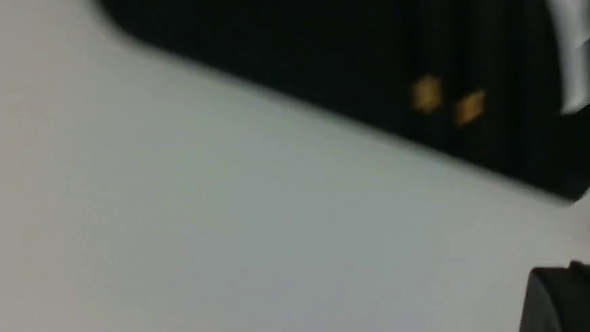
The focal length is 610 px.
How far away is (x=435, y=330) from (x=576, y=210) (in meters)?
0.169

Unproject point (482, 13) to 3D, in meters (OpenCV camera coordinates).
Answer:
(0.119, -0.097, 0.384)

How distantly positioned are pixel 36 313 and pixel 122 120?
8.8 cm

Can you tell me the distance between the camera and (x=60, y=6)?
26.3 cm

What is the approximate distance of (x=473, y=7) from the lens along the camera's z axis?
1.250ft

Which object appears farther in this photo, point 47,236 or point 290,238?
point 290,238

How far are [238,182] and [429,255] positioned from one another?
14.7 centimetres

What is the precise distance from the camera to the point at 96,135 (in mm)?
270

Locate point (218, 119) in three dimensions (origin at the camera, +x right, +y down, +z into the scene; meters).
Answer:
(-0.037, -0.023, 0.300)

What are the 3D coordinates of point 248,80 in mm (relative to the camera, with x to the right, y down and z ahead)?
(-23, -43, 306)

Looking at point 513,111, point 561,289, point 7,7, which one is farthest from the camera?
point 513,111

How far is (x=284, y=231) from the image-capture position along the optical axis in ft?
1.067

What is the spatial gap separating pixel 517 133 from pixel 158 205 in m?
0.252

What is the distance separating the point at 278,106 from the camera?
12.55 inches

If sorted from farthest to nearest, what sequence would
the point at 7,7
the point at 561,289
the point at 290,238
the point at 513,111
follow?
1. the point at 513,111
2. the point at 290,238
3. the point at 7,7
4. the point at 561,289

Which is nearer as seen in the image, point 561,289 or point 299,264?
point 561,289

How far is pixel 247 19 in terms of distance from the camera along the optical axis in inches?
12.00

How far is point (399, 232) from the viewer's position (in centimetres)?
37.2

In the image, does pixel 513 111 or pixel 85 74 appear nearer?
pixel 85 74

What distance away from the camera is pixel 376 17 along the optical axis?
348 millimetres

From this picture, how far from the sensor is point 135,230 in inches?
11.10

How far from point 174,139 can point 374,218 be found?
0.437 feet

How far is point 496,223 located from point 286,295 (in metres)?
0.174
